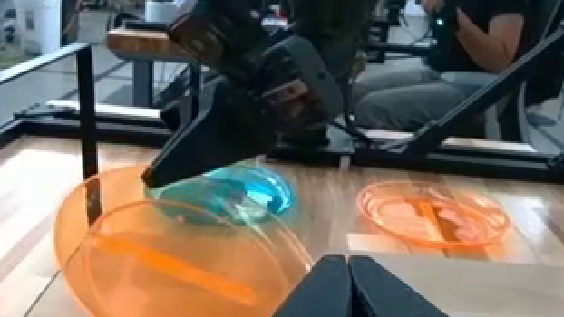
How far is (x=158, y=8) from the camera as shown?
2091 millimetres

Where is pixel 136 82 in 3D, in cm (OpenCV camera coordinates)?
(-48.9, -25.6, 201.9)

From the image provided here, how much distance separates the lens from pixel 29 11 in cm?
431.4

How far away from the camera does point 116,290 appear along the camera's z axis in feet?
1.02

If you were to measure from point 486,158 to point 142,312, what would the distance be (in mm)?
627

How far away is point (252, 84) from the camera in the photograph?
1.261ft

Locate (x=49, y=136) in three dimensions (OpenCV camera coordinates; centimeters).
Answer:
(-31.2, -2.8, 80.1)

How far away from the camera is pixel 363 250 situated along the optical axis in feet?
1.81

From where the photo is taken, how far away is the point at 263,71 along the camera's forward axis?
1.236 ft

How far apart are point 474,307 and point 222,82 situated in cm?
22.4

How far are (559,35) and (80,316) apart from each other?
642mm

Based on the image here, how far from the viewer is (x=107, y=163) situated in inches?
28.50

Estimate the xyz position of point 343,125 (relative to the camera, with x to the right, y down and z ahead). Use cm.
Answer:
(8.8, -4.6, 83.7)

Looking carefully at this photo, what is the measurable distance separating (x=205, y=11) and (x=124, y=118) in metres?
0.48

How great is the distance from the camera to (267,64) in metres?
0.37

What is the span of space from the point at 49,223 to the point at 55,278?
7.24 inches

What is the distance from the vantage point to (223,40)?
1.336 feet

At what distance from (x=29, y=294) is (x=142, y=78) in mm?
1636
